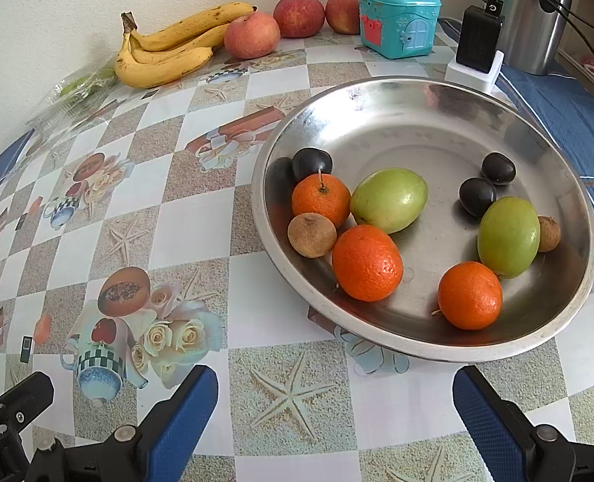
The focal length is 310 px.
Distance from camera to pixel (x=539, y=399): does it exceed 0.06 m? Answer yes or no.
Yes
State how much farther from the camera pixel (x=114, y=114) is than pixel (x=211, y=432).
0.214 m
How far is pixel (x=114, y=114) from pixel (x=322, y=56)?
0.287 m
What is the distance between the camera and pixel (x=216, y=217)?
0.222 m
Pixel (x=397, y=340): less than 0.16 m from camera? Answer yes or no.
Yes
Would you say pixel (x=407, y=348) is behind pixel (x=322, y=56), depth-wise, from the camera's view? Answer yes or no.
No
